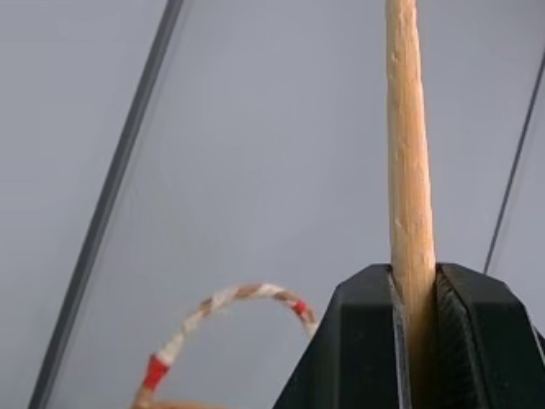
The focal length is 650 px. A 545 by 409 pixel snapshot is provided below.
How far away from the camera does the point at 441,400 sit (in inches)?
3.10

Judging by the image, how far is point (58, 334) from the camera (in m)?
0.912

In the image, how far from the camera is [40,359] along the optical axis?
0.889 m

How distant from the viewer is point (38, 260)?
87.6 cm

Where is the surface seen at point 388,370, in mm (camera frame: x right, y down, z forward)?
(12, 17, 64)

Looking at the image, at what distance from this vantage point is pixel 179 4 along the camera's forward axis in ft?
3.309

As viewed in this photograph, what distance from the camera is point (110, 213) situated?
38.01 inches

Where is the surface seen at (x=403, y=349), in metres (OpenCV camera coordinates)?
(0.014, 0.016, 0.067)

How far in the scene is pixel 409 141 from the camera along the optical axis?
98 millimetres

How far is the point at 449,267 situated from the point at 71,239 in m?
0.871

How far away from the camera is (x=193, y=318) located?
617 millimetres

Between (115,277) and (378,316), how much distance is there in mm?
951

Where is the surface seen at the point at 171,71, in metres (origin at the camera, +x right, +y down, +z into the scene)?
(-0.150, -0.200, 1.012)

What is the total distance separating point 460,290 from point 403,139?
2.9 centimetres

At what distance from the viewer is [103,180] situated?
938 mm
